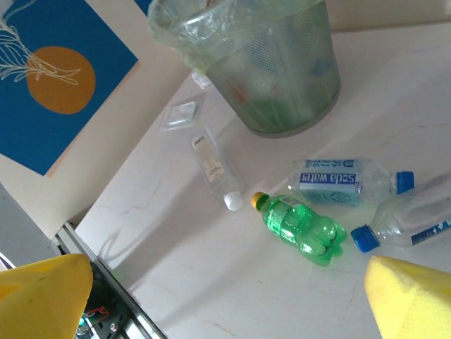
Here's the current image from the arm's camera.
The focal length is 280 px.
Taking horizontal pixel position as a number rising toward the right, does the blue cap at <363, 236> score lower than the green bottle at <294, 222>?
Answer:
No.
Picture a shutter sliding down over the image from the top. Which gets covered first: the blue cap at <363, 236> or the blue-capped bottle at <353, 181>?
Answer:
The blue-capped bottle.
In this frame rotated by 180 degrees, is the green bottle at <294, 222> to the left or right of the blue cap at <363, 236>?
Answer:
Right.
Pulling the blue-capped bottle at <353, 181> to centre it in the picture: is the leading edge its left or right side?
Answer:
Left.
